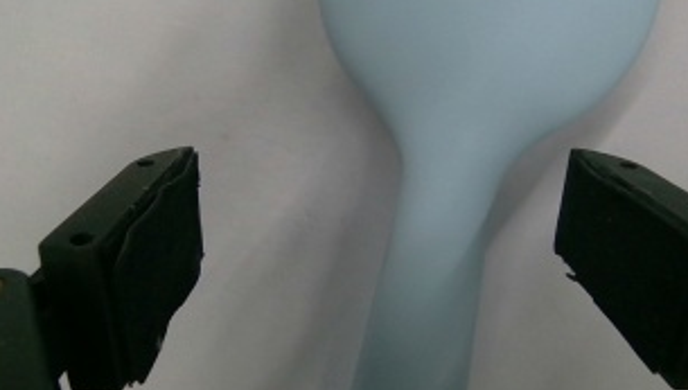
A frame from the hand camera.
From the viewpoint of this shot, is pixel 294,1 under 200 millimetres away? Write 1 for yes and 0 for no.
1
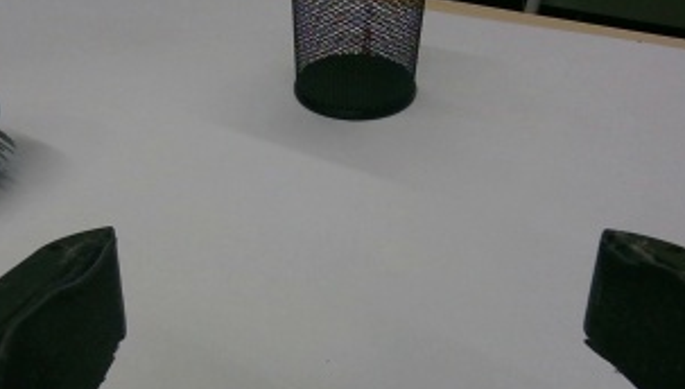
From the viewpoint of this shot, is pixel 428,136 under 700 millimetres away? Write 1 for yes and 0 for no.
1
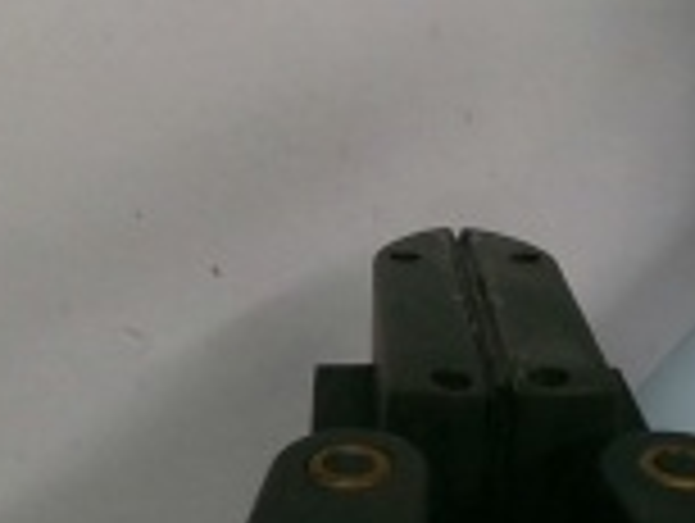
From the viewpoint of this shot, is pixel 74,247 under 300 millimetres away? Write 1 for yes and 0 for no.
1
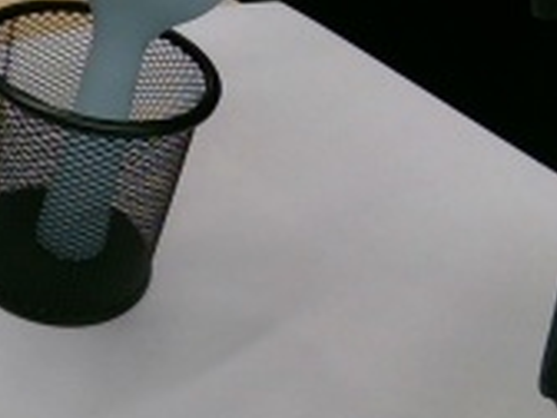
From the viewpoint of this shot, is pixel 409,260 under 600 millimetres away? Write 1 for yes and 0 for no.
1
